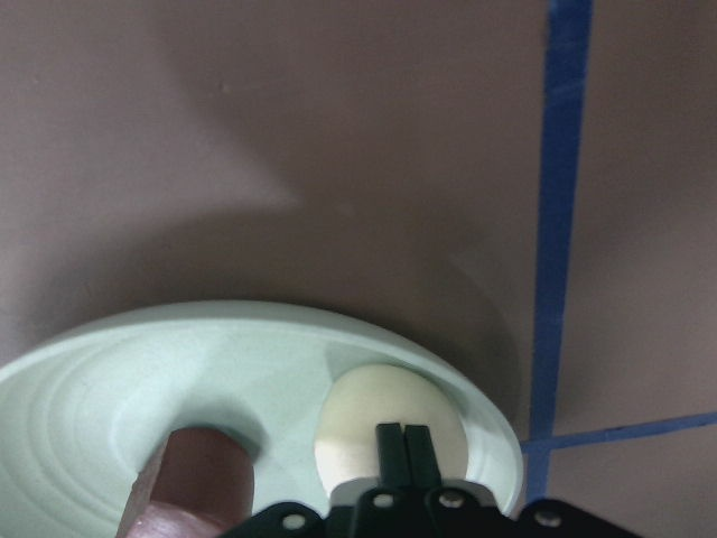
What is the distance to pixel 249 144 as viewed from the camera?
12.6cm

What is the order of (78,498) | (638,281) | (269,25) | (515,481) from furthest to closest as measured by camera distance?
(78,498) > (515,481) > (638,281) > (269,25)

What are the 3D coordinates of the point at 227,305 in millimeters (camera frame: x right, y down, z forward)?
(-37, 10, 141)

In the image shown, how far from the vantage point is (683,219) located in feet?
0.485

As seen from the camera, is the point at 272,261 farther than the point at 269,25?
Yes

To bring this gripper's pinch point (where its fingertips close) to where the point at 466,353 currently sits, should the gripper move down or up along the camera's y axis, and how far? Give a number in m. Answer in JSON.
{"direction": "up", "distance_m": 0.029}

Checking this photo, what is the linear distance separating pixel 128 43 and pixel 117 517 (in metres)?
0.204

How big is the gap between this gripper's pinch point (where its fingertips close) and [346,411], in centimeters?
2.2

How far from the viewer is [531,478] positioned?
23.8cm

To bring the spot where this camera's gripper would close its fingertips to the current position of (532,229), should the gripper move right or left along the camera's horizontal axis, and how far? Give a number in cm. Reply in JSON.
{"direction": "right", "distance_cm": 3.6}

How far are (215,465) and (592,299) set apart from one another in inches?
5.44

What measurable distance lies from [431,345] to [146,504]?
0.106 metres

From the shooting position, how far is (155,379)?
0.571 feet

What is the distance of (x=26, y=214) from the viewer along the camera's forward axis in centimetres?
13.5

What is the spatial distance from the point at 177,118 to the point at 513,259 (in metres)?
0.099

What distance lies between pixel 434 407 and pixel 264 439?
0.076 m

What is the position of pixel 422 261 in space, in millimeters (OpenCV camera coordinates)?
(18, -2, 153)

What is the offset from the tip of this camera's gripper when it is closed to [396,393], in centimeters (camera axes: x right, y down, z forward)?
(-0.2, -1.9, 0.0)

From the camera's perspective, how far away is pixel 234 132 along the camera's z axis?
0.124m

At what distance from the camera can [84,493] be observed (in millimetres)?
213

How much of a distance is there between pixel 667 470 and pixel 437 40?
23.1 cm

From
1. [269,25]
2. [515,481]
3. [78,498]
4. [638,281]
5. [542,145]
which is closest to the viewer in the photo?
[269,25]

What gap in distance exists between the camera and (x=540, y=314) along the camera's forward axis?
0.170 m

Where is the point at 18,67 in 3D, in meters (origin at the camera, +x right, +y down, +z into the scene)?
(-0.075, -0.043, 0.112)

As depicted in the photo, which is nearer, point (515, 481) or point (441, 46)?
point (441, 46)

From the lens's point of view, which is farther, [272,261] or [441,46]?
[272,261]

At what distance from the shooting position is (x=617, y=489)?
0.250 metres
